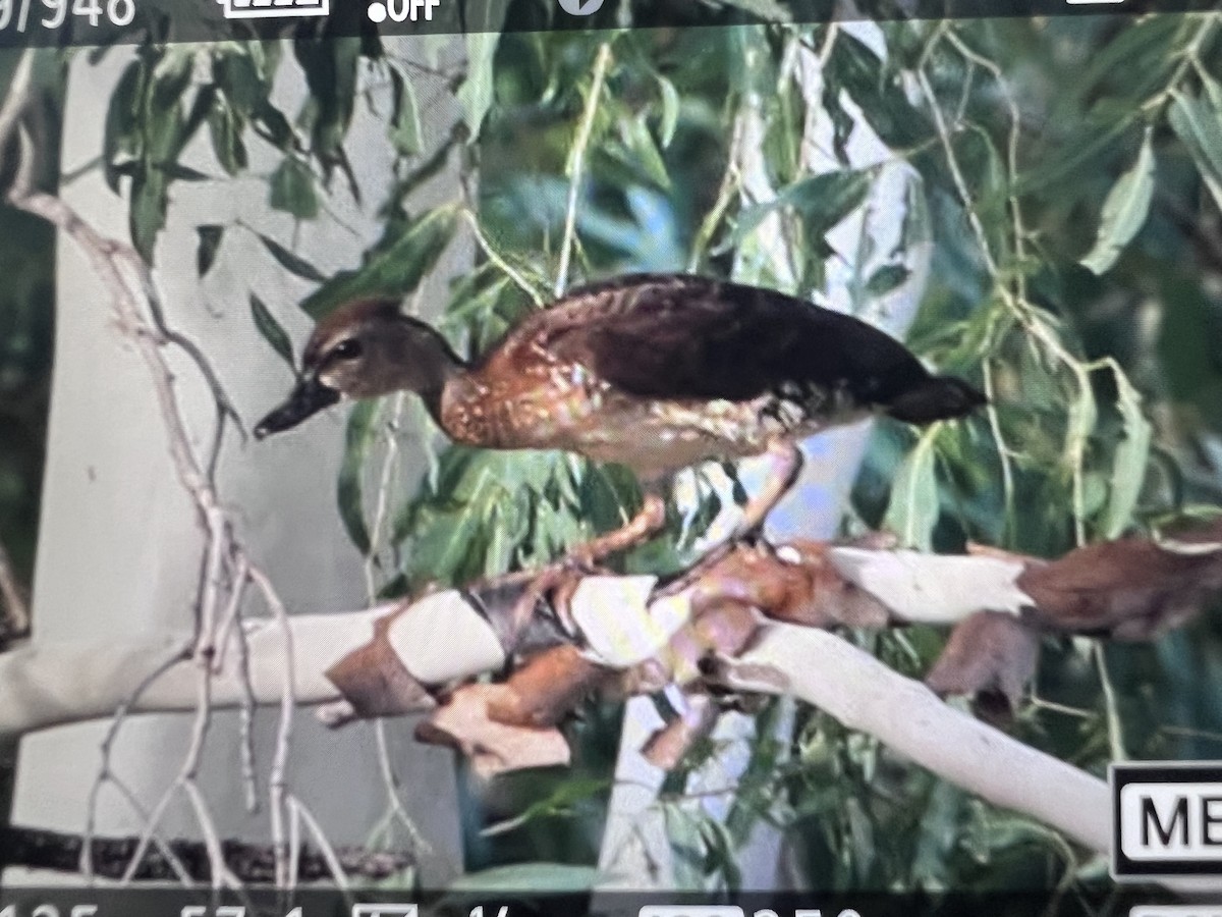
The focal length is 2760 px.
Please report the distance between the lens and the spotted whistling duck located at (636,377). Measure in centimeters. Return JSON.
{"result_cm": 163.6}
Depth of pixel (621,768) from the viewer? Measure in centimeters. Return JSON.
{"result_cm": 161.3}
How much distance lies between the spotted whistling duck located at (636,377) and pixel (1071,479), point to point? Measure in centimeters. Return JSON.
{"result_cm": 26.2}
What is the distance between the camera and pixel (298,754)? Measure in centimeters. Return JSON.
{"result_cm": 163.2}
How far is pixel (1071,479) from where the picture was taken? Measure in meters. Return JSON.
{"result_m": 1.613}
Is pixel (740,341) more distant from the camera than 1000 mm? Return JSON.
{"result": true}
